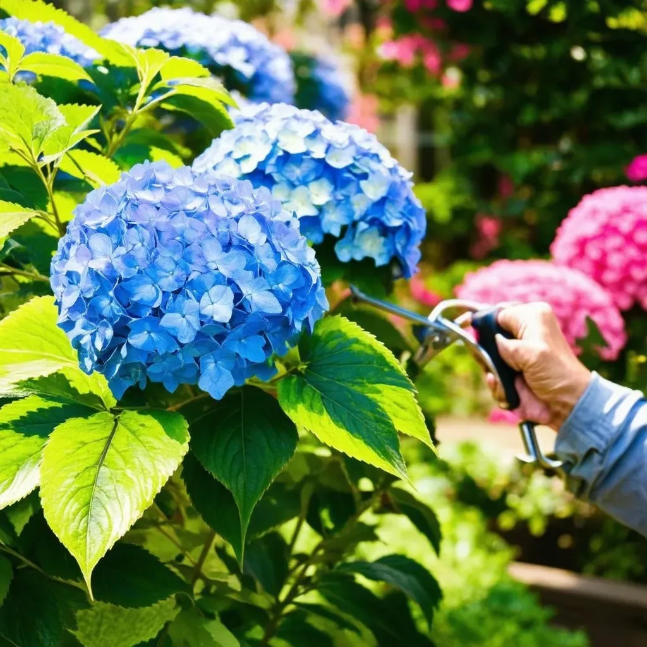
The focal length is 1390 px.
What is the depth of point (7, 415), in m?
0.86
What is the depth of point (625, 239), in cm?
169.2
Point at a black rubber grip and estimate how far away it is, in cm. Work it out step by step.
Position in the image: (489, 346)
Opposite edges: (481, 310), (515, 408)
Apparent span = √((515 − 481)² + (408 − 310)²) = 104 px
True span ≈ 8.6 cm
Distance = focal length × true span / apparent span = 1390 × 8.6 / 104 = 114.9 cm
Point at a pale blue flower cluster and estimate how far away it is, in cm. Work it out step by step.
Position in the image: (183, 280)
Opposite edges: (51, 274), (321, 286)
Apparent span = √((321 − 51)² + (286 − 274)²) = 270 px
True span ≈ 16.9 cm
Distance = focal length × true span / apparent span = 1390 × 16.9 / 270 = 87.0 cm
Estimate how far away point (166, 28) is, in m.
1.35
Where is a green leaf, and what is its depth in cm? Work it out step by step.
Position in the image: (107, 477)
Opposite edges: (57, 536), (160, 412)
Apparent span = √((160 − 57)² + (536 − 412)²) = 161 px
True span ≈ 9.5 cm
Distance = focal length × true span / apparent span = 1390 × 9.5 / 161 = 82.0 cm
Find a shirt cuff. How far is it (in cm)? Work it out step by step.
Position in the image: (590, 421)
Opposite edges: (566, 461), (613, 383)
Apparent span = √((613 − 566)² + (461 − 383)²) = 91 px
True span ≈ 7.6 cm
Distance = focal length × true span / apparent span = 1390 × 7.6 / 91 = 116.1 cm
